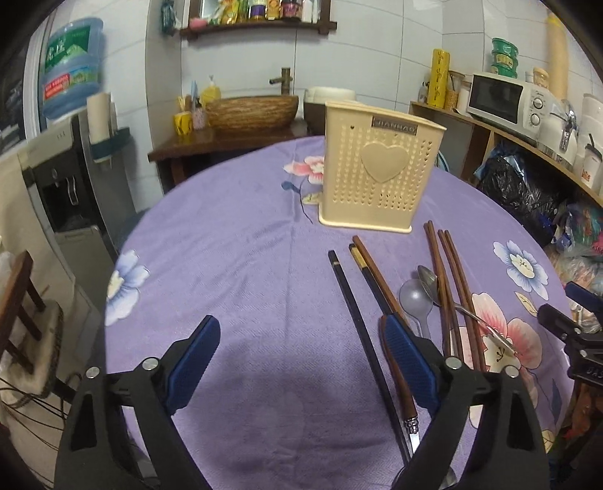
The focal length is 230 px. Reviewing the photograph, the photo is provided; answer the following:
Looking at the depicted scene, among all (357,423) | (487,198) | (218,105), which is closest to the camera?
(357,423)

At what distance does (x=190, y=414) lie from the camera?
120 mm

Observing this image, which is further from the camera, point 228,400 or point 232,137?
point 232,137

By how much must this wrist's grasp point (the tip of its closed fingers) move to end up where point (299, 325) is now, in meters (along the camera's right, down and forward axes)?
(-0.002, 0.026, 0.057)

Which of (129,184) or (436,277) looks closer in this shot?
(436,277)

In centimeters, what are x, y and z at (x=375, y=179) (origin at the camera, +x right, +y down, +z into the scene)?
(8.6, -8.6, 25.2)

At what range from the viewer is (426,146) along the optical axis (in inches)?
8.47

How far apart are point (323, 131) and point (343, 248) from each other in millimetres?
623

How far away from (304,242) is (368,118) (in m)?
0.157

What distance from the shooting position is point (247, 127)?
0.727 metres

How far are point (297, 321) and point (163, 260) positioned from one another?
0.172 meters

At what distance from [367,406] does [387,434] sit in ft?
0.093

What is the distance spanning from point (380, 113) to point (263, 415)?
0.286 m

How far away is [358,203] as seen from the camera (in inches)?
10.96

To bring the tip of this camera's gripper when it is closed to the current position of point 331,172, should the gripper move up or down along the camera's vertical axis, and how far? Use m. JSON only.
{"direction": "up", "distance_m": 0.127}

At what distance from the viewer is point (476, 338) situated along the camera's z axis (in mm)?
168

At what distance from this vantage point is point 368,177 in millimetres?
253

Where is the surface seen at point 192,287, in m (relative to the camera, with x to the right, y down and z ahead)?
(-0.108, 0.034, 0.210)

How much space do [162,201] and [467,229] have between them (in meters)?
0.529

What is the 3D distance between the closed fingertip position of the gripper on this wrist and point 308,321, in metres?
0.065

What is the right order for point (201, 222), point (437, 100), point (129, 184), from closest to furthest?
point (201, 222) < point (129, 184) < point (437, 100)

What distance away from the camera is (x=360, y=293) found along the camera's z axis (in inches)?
8.53

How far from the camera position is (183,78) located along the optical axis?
81.4 centimetres

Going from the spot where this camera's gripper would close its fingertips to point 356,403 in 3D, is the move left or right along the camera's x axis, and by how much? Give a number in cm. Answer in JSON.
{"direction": "right", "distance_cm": 3.9}

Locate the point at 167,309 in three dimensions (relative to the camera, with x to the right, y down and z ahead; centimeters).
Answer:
(-12.6, 5.3, 18.7)

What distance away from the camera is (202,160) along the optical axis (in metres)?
0.856

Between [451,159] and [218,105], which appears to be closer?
[218,105]
